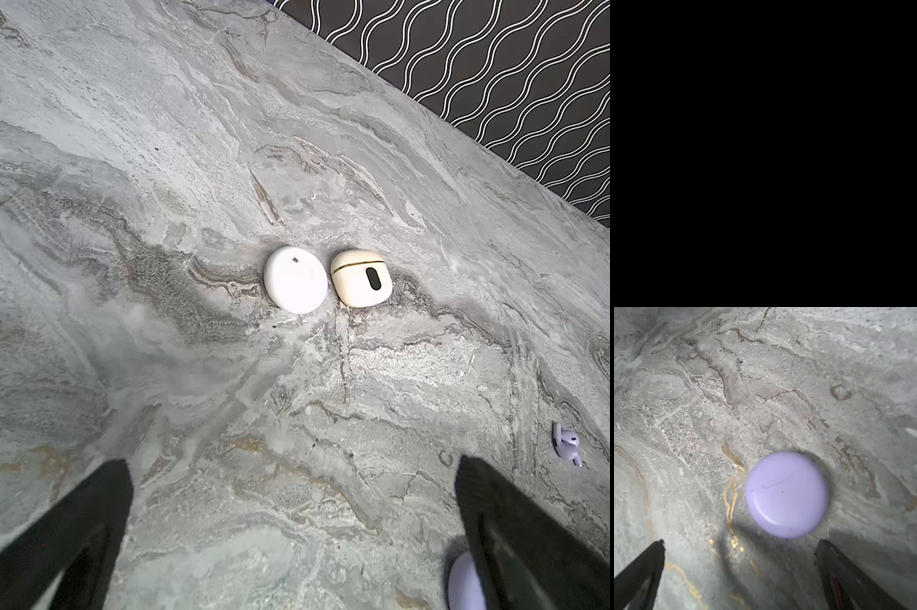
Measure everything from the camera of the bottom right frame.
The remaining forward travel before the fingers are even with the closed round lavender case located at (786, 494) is 16 mm.
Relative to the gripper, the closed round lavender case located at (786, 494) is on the right.
